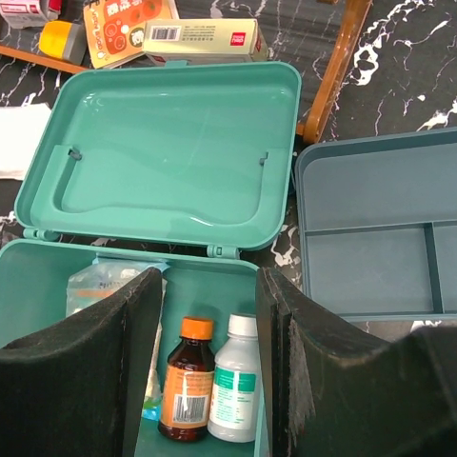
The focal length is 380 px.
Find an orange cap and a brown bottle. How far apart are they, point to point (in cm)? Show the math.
Orange cap: at (194, 327), depth ≈ 32.5 cm
Brown bottle: at (188, 383), depth ≈ 31.2 cm
Difference in the image plane ≈ 4.3 cm
Depth difference = 32.5 - 31.2 = 1.3 cm
Total distance = sqrt(difference in the image plane^2 + depth difference^2) = sqrt(4.3^2 + 1.3^2) = 4.5 cm
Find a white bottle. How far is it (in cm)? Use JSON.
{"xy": [237, 385], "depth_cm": 30.1}
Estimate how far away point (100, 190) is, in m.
0.314
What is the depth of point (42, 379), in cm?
5.2
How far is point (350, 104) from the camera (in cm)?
36.0
